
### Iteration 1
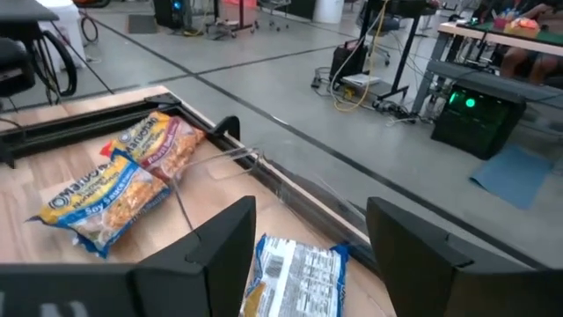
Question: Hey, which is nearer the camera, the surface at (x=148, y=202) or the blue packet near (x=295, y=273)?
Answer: blue packet near (x=295, y=273)

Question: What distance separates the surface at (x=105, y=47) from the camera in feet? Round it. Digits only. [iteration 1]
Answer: 12


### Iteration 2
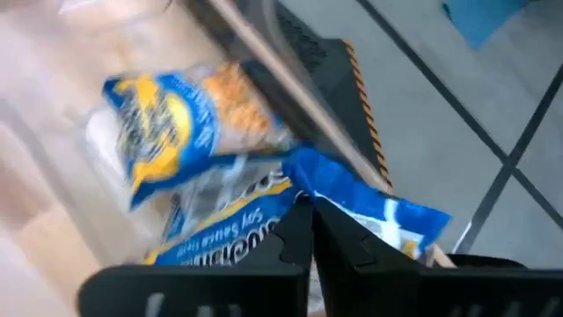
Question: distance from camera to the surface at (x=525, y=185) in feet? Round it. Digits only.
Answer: 5

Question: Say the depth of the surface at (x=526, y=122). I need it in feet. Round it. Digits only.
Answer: 6

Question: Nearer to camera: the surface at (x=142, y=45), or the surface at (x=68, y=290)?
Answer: surface at (x=68, y=290)


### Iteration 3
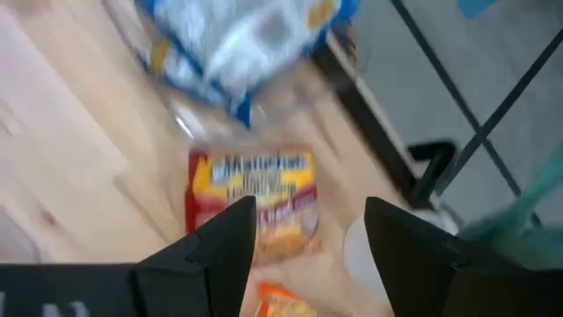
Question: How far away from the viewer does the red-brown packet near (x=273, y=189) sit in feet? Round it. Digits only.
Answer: 1

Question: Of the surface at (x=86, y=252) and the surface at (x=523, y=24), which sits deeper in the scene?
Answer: surface at (x=523, y=24)

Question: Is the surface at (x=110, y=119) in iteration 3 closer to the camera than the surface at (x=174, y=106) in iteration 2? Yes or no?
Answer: no

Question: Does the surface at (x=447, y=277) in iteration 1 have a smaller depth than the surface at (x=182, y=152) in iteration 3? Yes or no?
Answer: yes

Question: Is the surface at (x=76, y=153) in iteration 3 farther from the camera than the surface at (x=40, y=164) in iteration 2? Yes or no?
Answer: yes

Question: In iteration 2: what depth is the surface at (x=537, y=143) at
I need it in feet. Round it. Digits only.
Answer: 5

